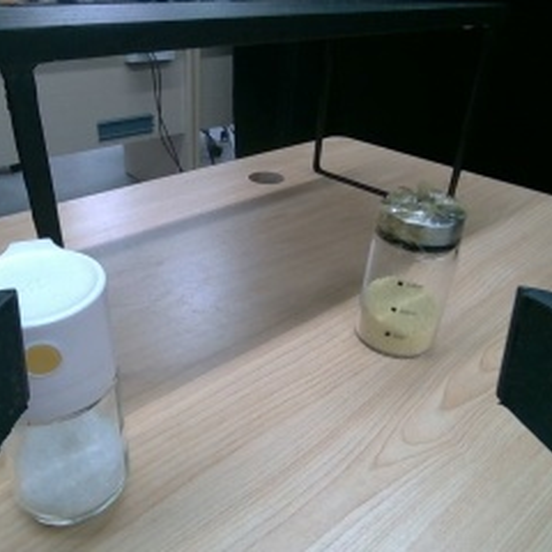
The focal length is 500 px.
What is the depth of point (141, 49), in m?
0.321
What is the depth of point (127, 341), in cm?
43.3
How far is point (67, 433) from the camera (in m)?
0.249
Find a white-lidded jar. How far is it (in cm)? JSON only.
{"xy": [65, 442], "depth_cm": 25.1}
